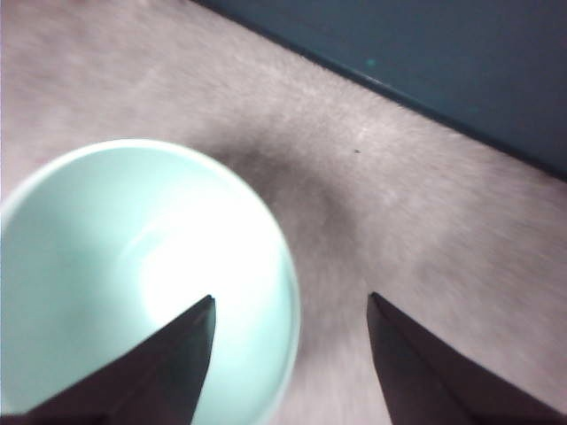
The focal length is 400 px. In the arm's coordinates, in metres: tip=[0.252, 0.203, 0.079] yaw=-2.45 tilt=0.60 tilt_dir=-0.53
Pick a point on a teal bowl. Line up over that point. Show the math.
Teal bowl: pixel (125, 230)
Spot straight below the gripper: (297, 306)
Error right in the picture ≈ -0.081 m
Error up in the picture ≈ 0.029 m
Picture right, in the arm's axes = (cos(yaw), sin(yaw)) = (cos(-2.45), sin(-2.45)) = (-0.770, -0.638)
Picture up, in the arm's axes = (-sin(yaw), cos(yaw)) = (0.638, -0.770)
Move = error right × picture right + error up × picture up = -0.081 × (-0.770, -0.638) + 0.029 × (0.638, -0.770) = (0.081, 0.029) m
New position = tip + move = (0.252, 0.203) + (0.081, 0.029) = (0.333, 0.232) m
Distance to move = √(0.081² + 0.029²) = 0.086 m
Lined up before the move (within 0.02 m)? 0.086 ≥ 0.02, so no
